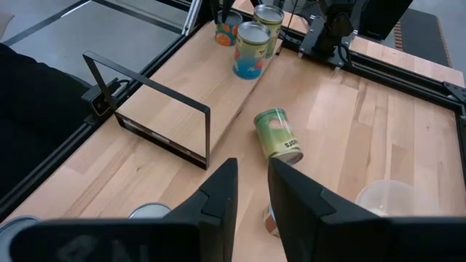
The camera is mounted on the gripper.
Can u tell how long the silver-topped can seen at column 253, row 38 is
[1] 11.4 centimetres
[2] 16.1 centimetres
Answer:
1
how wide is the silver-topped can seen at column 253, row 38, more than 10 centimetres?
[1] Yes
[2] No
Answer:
2
